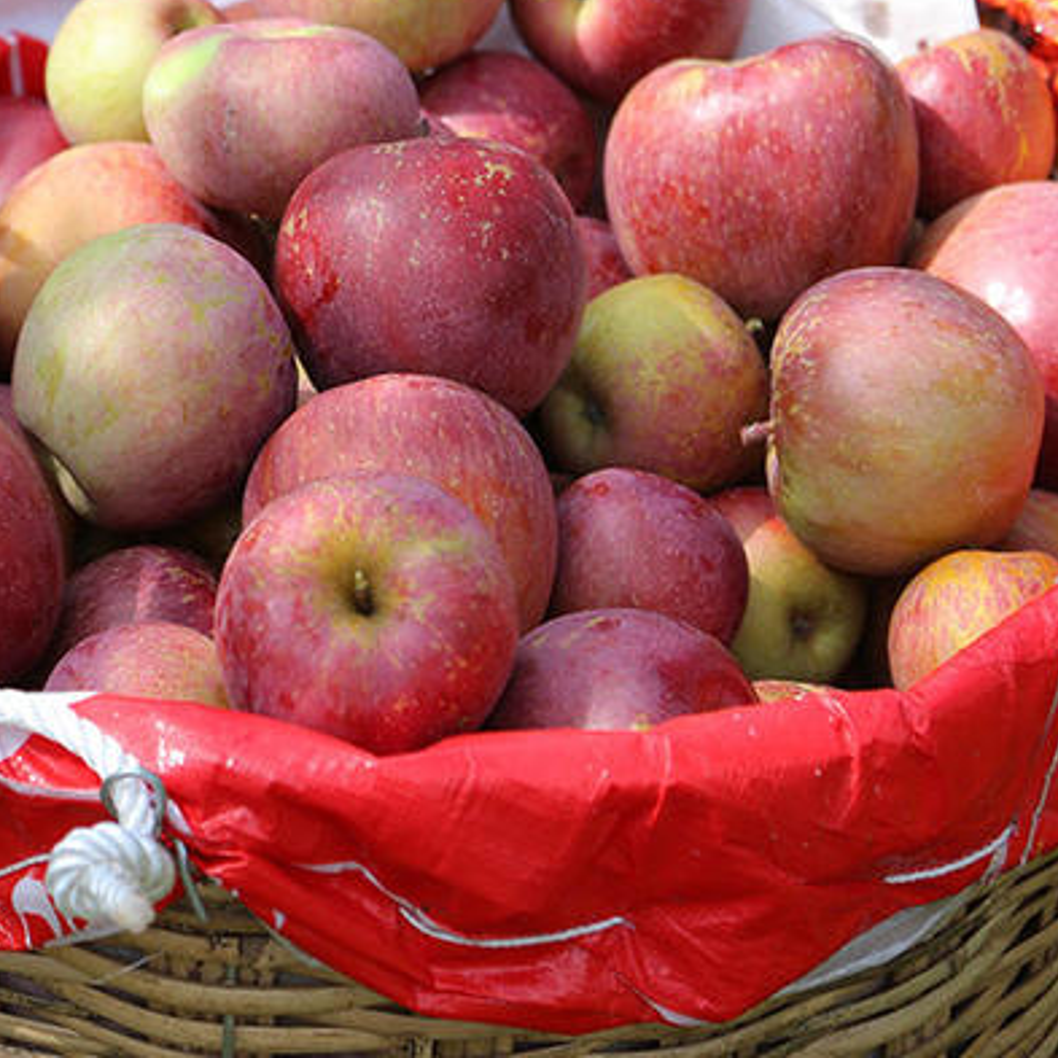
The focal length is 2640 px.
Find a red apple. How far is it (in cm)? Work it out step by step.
Location: (765, 170)
Edges: (607, 200), (916, 141)
Apparent size = sqrt((916 - 607)^2 + (200 - 141)^2) = 315 px
Real size: about 8.3 cm
Distance = focal length * real size / apparent size = 2640 * 8.3 / 315 = 69.6 cm
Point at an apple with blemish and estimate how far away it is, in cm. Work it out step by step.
Location: (432, 267)
Edges: (278, 240), (582, 292)
Apparent size = sqrt((582 - 278)^2 + (292 - 240)^2) = 308 px
Real size: about 7.3 cm
Distance = focal length * real size / apparent size = 2640 * 7.3 / 308 = 62.6 cm
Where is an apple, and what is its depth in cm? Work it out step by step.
Location: (900, 421)
Edges: (892, 267), (905, 572)
Apparent size = sqrt((905 - 892)^2 + (572 - 267)^2) = 305 px
Real size: about 7.2 cm
Distance = focal length * real size / apparent size = 2640 * 7.2 / 305 = 62.3 cm
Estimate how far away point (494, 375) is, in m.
0.628
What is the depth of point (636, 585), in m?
0.602
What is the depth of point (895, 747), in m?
0.510
